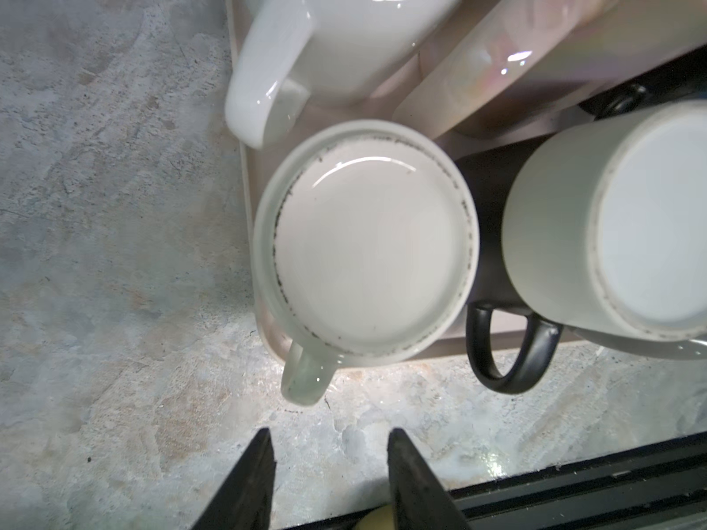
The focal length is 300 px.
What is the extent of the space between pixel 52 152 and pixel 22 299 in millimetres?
80

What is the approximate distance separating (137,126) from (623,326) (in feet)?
0.759

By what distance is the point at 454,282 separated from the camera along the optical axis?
114 mm

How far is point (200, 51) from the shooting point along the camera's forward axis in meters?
0.160

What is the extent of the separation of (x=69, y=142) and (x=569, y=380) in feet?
1.138

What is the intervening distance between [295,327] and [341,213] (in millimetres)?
42

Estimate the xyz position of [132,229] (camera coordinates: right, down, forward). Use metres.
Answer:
(-0.128, -0.019, 0.162)

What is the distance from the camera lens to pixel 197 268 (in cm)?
17.1

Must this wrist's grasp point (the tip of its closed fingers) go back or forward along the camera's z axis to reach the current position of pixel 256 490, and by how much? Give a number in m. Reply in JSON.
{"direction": "back", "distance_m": 0.024}

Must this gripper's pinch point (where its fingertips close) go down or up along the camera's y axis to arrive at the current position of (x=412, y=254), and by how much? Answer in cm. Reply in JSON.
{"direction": "up", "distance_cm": 5.6}

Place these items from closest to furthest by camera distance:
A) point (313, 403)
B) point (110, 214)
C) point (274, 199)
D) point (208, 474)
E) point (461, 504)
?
point (274, 199)
point (313, 403)
point (110, 214)
point (208, 474)
point (461, 504)

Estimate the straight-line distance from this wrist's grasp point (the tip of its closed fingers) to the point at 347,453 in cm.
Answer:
12.6

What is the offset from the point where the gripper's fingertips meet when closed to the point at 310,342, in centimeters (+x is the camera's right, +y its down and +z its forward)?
(-0.8, -2.5, 1.4)

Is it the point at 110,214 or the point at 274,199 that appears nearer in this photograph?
the point at 274,199

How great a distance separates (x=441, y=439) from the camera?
0.691 ft

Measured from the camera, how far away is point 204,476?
0.183 meters

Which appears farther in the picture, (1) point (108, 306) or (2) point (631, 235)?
(1) point (108, 306)

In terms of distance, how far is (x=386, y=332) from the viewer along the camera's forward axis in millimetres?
112

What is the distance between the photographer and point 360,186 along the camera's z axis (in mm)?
104

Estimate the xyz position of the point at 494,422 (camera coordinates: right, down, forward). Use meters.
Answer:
(0.099, 0.104, 0.217)

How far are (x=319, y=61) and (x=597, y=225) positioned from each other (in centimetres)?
10.4

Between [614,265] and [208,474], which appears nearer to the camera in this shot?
[614,265]

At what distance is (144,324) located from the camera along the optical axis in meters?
0.168

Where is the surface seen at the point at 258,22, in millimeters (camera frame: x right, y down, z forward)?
(-30, -72, 94)

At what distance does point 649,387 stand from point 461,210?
0.242 meters

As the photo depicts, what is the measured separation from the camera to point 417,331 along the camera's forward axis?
11.4 cm

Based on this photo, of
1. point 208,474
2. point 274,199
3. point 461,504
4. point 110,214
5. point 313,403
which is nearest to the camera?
point 274,199
